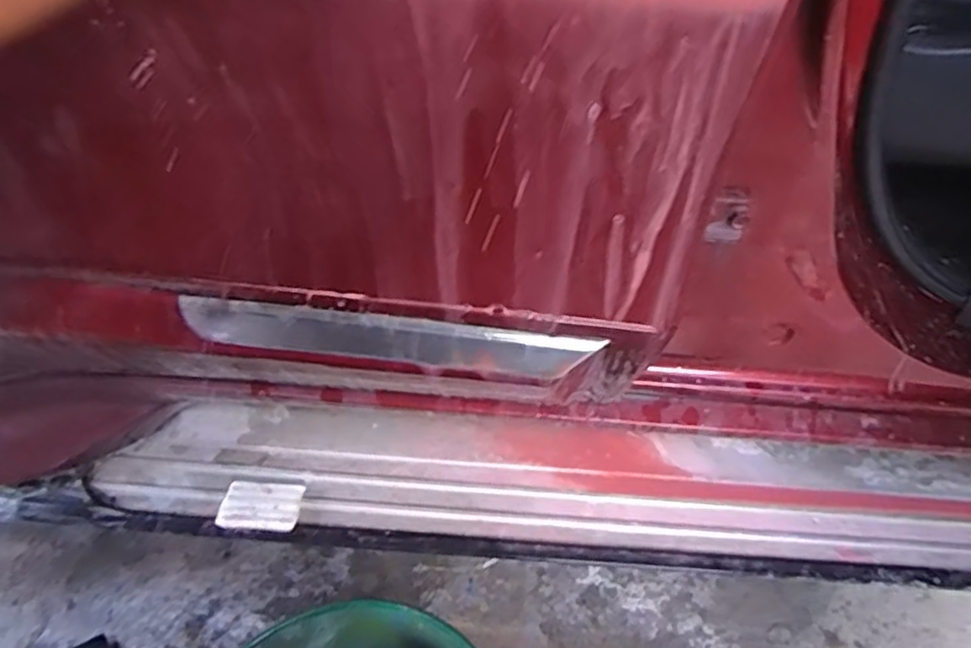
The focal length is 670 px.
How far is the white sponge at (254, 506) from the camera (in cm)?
67.6
